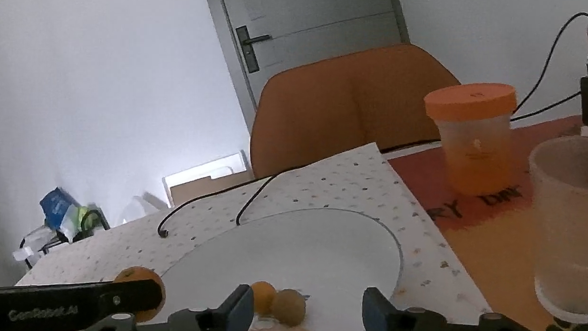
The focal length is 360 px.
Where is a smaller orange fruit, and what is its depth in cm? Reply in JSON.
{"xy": [265, 292], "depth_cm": 25.7}
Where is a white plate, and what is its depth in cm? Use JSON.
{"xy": [329, 256], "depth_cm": 29.6}
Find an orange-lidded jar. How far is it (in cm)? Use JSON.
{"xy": [471, 116], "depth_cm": 30.2}
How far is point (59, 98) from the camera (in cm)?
155.3
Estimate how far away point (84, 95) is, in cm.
156.2
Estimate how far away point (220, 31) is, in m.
1.467
